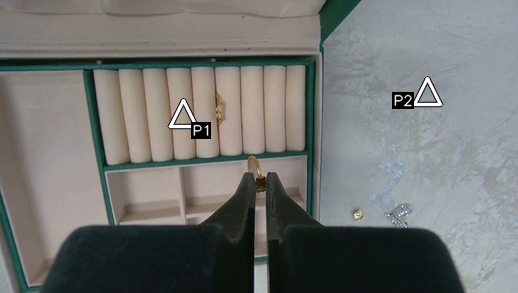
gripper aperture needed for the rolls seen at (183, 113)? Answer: approximately 0.6 in
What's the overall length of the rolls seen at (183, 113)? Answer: approximately 2.4 in
